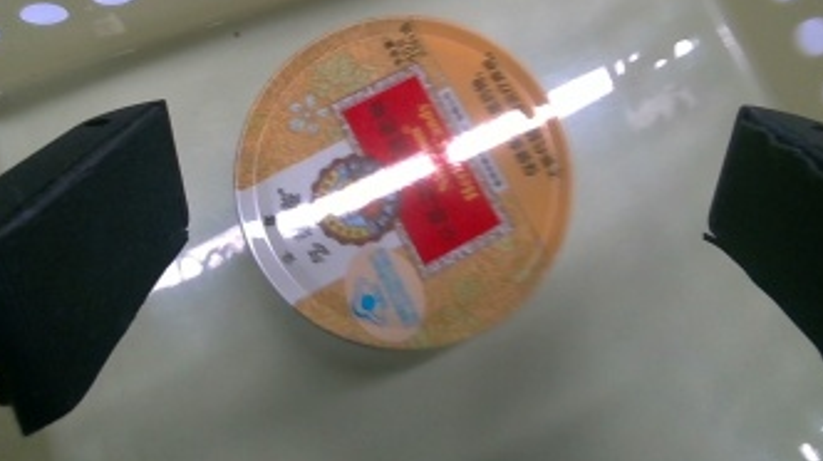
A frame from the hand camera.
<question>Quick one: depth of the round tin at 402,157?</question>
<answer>0.111 metres</answer>
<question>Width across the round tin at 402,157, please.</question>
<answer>0.068 metres</answer>
